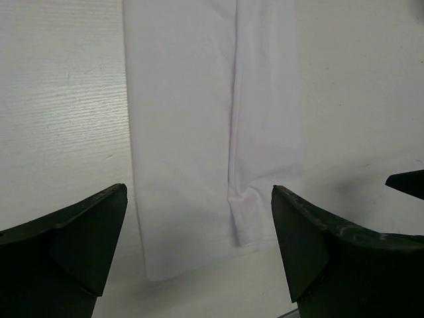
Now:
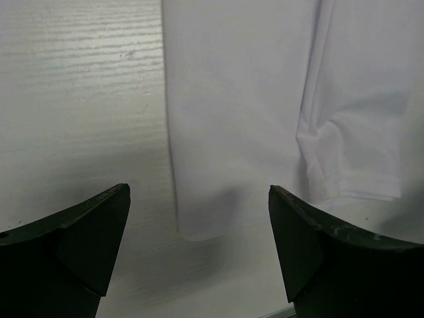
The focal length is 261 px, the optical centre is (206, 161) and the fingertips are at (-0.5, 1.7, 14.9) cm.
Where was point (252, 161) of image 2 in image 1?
[196, 219]
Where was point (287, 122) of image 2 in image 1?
[219, 191]
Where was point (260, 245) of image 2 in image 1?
[207, 282]
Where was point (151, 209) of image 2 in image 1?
[122, 259]
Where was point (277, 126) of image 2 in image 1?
[212, 194]
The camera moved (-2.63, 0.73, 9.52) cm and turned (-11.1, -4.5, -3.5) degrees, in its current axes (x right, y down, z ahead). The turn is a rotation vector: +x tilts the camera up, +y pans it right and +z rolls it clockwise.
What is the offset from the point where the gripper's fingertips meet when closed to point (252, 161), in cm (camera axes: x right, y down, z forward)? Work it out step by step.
Same point in image 1: (196, 219)
Lens distortion: small
Corrected for the turn = (196, 219) rotated by (11.1, 4.5, 3.5) degrees = (215, 167)
Parallax in x = 215 - 252 = -37 px
Pixels from centre = 215 - 206 = 9 px
Depth = (focal length · move right - pixels from centre · move ahead) / parallax = (261 · (-2.63) - 9 · 9.52) / (-37) = (-686.43 - 85.68) / (-37) = -772.11 / (-37) = 20.9 cm
Right of the camera = (x - centre x) · depth / focal length = (252 - 206) · 20.9 / 261 = 3.7 cm
Down from the camera = (y - centre y) · depth / focal length = (161 - 161) · 20.9 / 261 = 0.0 cm
From the fingertips = (right, down, depth) - fingertips = (3.7, 0.0, 20.9) - (-0.5, 1.7, 14.9) = (4.2, -1.7, 6.0) cm
Between the fingers? no
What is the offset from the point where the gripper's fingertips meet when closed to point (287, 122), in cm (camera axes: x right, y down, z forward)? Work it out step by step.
Same point in image 1: (219, 191)
Lens distortion: small
Corrected for the turn = (219, 191) rotated by (11.1, 4.5, 3.5) degrees = (239, 142)
Parallax in x = 239 - 287 = -48 px
Pixels from centre = 239 - 206 = 33 px
Depth = (focal length · move right - pixels from centre · move ahead) / parallax = (261 · (-2.63) - 33 · 9.52) / (-48) = (-686.43 - 314.16) / (-48) = -1000.59 / (-48) = 20.8 cm
Right of the camera = (x - centre x) · depth / focal length = (287 - 206) · 20.8 / 261 = 6.5 cm
Down from the camera = (y - centre y) · depth / focal length = (122 - 161) · 20.8 / 261 = -3.1 cm
From the fingertips = (right, down, depth) - fingertips = (6.5, -3.1, 20.8) - (-0.5, 1.7, 14.9) = (7.0, -4.8, 5.9) cm
Between the fingers? no
